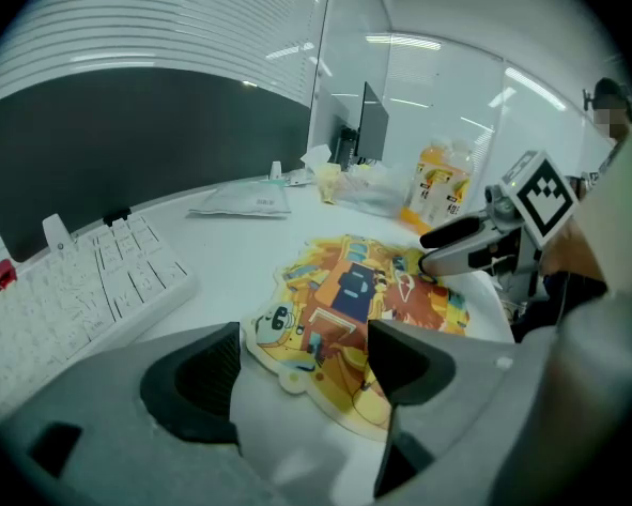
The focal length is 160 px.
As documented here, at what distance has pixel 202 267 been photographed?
145 millimetres

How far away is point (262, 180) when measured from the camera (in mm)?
448

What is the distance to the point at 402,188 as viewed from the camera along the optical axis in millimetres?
334

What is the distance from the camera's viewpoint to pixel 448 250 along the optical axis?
15.2cm

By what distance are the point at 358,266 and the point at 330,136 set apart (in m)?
0.842

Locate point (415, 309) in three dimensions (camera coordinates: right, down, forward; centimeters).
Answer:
(9.8, 5.7, 14.3)

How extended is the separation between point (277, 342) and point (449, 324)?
0.534 feet

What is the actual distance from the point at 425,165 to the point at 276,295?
1.222 feet

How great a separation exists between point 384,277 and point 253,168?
429 millimetres

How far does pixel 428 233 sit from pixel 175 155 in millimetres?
469

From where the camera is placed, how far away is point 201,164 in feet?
0.887

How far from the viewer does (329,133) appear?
720 millimetres

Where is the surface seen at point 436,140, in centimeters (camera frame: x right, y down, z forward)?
(26.2, -23.5, 25.6)

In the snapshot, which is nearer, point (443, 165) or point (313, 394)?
point (313, 394)

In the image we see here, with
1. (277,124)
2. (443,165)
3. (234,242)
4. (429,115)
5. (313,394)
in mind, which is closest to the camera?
(313,394)

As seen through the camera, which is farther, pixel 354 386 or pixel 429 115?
pixel 429 115

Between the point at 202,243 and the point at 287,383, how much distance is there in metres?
0.179

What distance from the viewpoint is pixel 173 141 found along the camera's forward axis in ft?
0.646

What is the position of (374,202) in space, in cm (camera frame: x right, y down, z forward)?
(13.3, -11.2, 34.4)

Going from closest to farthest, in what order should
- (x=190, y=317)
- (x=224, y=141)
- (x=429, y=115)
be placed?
1. (x=190, y=317)
2. (x=224, y=141)
3. (x=429, y=115)

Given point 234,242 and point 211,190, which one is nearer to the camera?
point 234,242

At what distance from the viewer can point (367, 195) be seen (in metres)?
0.352

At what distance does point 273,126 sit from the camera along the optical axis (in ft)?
1.233
